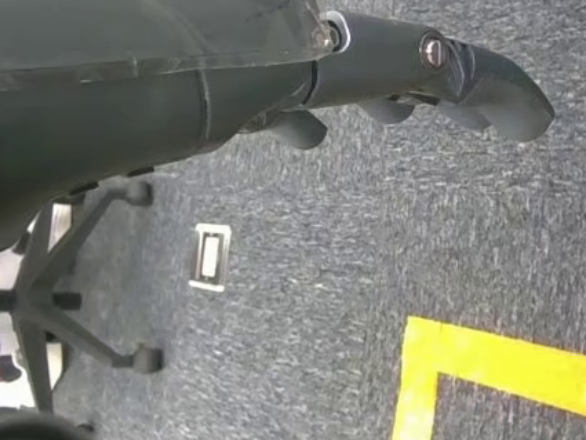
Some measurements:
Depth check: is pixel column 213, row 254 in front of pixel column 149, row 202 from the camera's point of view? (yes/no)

Yes

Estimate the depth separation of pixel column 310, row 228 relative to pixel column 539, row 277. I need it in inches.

11.5

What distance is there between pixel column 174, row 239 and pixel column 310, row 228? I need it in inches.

15.5

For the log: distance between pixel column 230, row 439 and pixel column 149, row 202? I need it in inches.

20.9

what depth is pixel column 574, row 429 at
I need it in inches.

21.4

